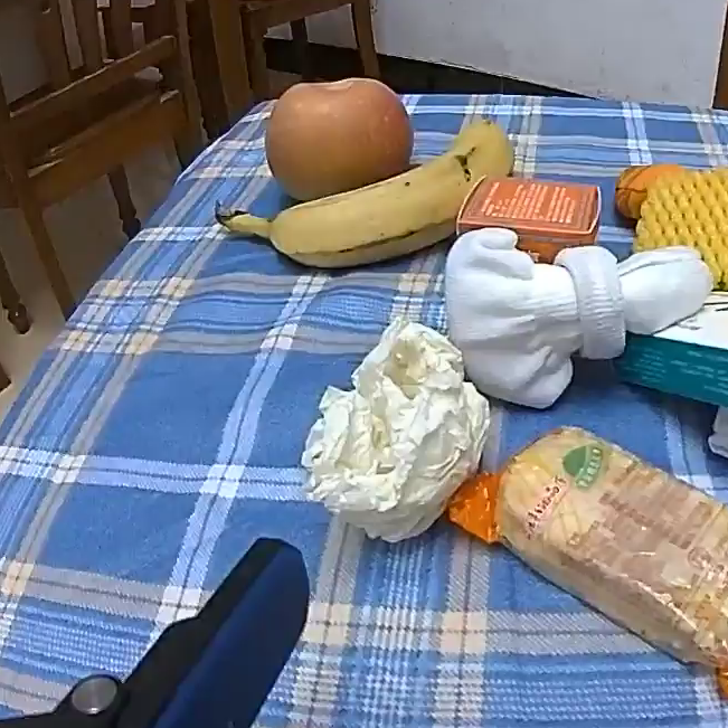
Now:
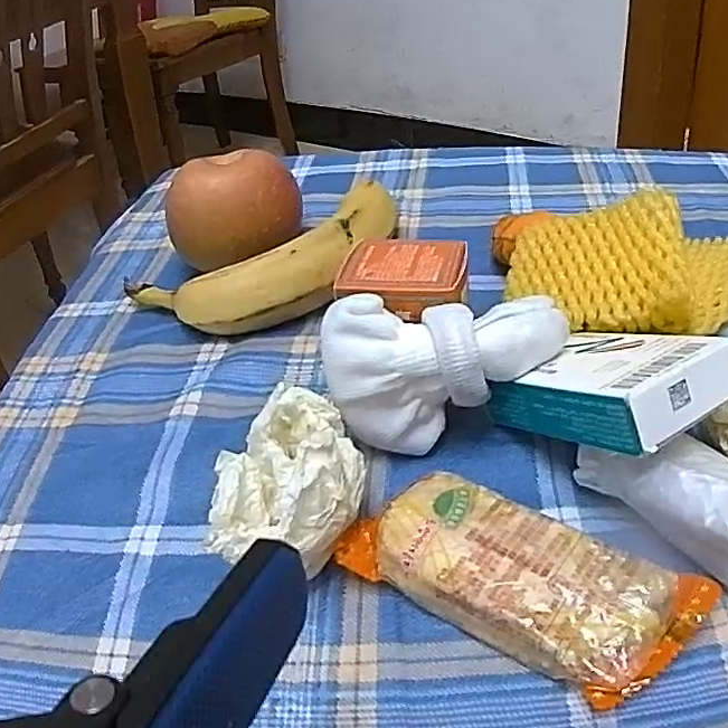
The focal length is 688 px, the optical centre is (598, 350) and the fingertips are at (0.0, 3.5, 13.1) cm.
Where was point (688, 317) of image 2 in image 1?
out of view
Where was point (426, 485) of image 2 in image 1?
[555, 441]
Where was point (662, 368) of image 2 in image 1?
out of view
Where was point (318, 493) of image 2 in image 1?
[441, 440]
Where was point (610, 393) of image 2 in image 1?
out of view
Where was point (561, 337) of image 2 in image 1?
[703, 292]
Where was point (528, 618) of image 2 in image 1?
[665, 593]
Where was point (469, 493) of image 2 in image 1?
[602, 452]
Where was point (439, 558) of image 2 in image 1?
[569, 521]
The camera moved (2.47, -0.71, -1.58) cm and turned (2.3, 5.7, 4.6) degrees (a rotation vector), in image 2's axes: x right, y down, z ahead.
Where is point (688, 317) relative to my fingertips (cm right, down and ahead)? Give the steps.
In image 1: out of view, so can't triangulate
Estimated depth ≈ 26.7 cm
Right of the camera = (x - centre x) · depth / focal length = (688 - 598) · 26.7 / 688 = 3.5 cm
Down from the camera = (y - centre y) · depth / focal length = (317 - 350) · 26.7 / 688 = -1.3 cm
From the fingertips = (right, down, depth) - fingertips = (3.5, -1.3, 26.7) - (0.0, 3.5, 13.1) = (3.5, -4.8, 13.6) cm
If I closed now, would that point be between the fingertips? no
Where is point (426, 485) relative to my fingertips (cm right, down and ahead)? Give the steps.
In image 1: (555, 441)
Lens distortion: too large to triangulate
Estimated depth ≈ 20.7 cm
Right of the camera ≈ -5.4 cm
Down from the camera ≈ 4.2 cm
From the fingertips = (right, down, depth) - fingertips = (-5.4, 4.2, 20.7) - (0.0, 3.5, 13.1) = (-5.4, 0.7, 7.6) cm
If I closed now, would that point be between the fingertips? no
